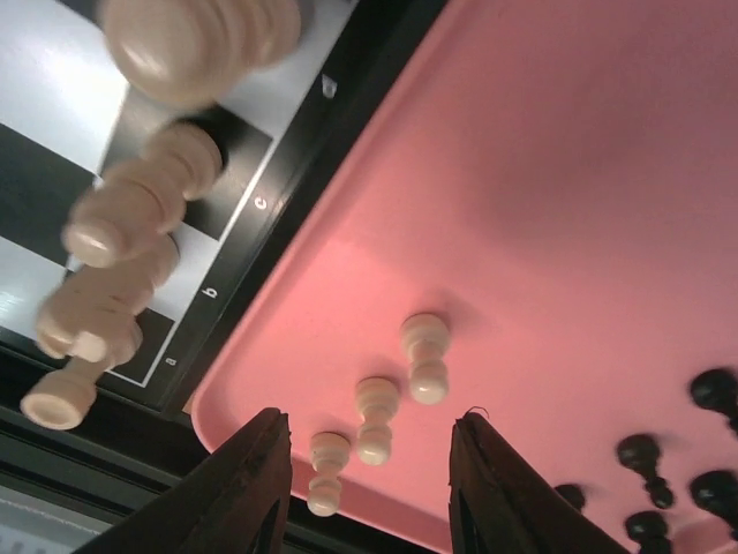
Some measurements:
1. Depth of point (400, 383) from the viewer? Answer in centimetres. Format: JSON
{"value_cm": 16.0}
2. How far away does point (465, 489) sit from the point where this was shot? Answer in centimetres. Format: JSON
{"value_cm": 8.3}
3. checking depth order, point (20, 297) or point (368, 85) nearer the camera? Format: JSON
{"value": "point (368, 85)"}
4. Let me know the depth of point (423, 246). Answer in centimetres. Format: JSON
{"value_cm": 13.0}
